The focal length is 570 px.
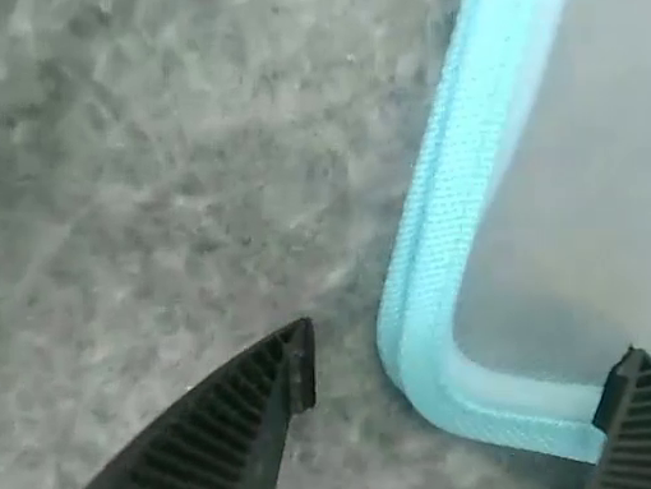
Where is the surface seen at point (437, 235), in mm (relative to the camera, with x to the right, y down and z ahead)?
(24, -2, 124)

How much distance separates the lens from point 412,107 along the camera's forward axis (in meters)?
0.124

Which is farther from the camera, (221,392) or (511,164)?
(511,164)

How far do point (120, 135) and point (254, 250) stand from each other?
3.6cm

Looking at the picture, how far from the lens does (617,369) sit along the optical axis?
0.370 ft

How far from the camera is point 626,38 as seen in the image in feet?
0.413

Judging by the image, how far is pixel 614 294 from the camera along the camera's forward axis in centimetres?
13.6

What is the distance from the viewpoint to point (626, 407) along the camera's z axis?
0.331ft

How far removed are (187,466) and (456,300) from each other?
0.071m

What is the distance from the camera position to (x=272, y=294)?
0.423 feet

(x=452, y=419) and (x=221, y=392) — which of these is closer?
(x=221, y=392)

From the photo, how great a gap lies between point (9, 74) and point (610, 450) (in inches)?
5.12

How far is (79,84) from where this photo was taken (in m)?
0.119

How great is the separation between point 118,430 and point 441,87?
104 millimetres

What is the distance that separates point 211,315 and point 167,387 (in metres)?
0.019

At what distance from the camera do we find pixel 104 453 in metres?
0.133

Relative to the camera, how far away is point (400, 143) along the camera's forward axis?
12.5 cm

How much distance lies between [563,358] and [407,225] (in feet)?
0.172

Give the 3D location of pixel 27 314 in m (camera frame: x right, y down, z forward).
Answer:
(-0.063, 0.015, 0.127)

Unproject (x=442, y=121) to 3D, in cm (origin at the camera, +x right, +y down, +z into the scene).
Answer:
(2.5, -2.6, 12.3)
